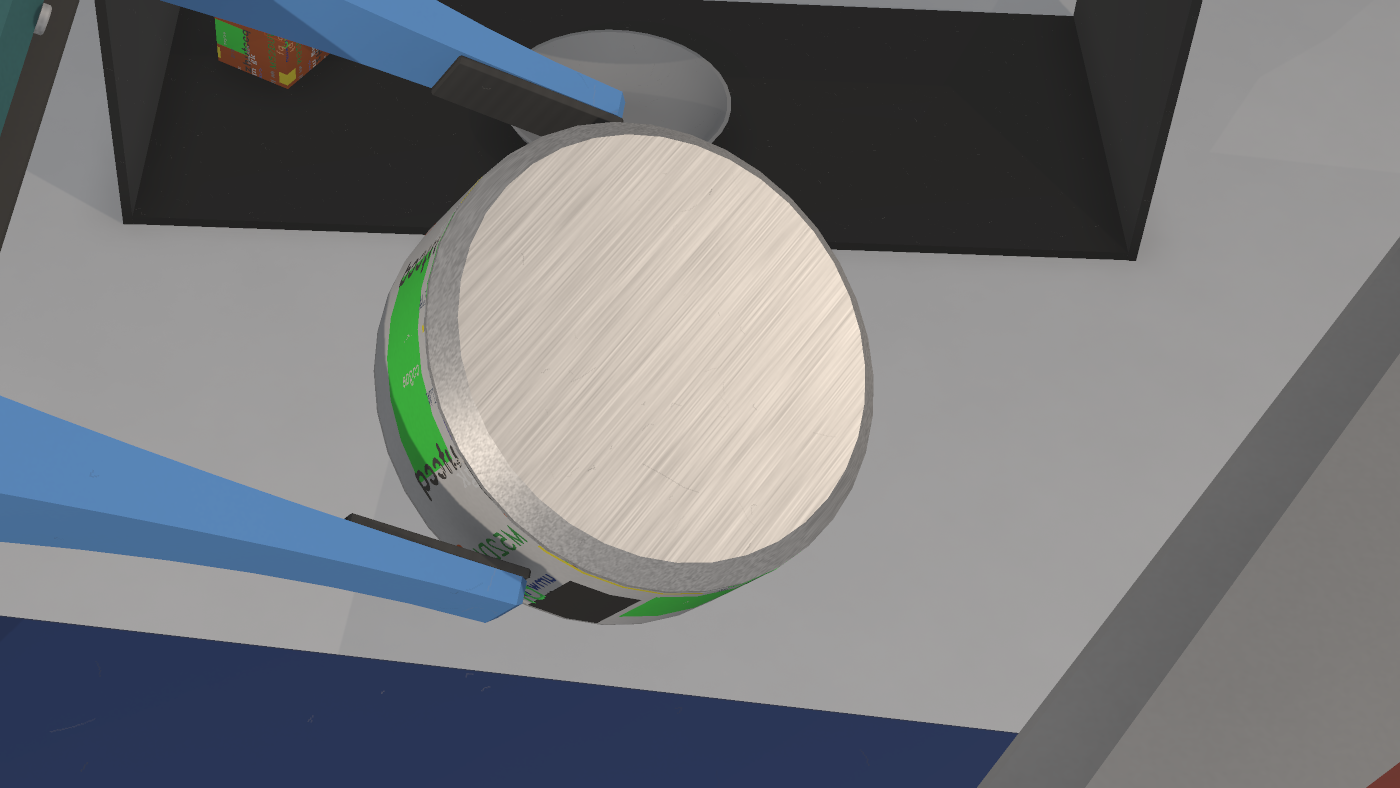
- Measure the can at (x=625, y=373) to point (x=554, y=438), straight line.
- 1.8 cm
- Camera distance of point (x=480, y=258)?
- 40.0 cm
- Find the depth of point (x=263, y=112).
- 181.5 cm
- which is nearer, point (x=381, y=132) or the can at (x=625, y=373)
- The can at (x=625, y=373)
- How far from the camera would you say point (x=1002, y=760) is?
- 21.7 cm
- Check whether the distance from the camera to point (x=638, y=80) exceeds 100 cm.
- Yes
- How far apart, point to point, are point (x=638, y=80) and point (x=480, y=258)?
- 147.3 cm
